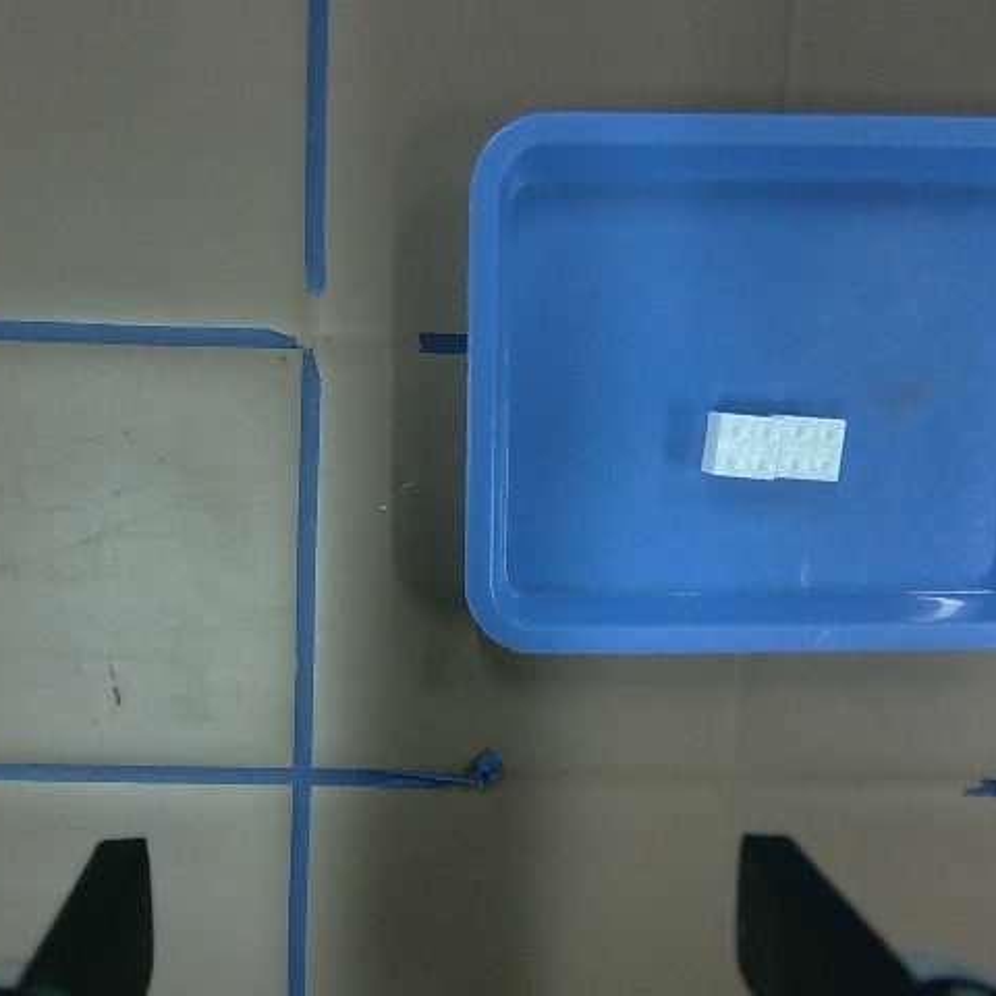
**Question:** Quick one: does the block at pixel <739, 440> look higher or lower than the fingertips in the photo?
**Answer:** higher

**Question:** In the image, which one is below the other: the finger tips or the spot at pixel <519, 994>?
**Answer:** the spot at pixel <519, 994>

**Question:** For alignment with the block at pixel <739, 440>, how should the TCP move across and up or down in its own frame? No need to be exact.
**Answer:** 17 centimeters to the right, 5 centimeters up

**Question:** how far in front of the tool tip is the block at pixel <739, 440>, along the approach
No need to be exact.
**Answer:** 34 centimeters

